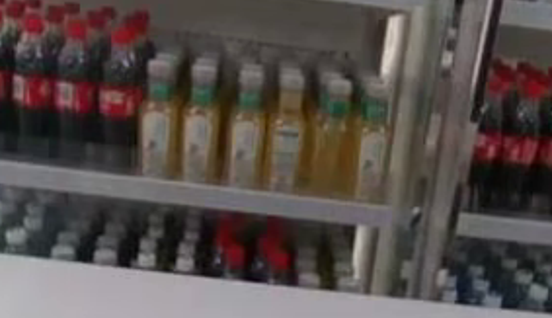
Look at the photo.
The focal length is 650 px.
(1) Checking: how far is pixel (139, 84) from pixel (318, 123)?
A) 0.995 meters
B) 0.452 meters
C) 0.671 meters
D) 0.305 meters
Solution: D
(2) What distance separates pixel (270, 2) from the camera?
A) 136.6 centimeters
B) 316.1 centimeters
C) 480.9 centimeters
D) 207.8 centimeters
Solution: A
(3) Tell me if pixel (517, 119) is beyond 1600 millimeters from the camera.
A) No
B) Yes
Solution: A
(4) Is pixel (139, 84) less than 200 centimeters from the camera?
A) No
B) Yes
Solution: B
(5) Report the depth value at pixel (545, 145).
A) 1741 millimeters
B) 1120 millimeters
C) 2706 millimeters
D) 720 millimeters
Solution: B
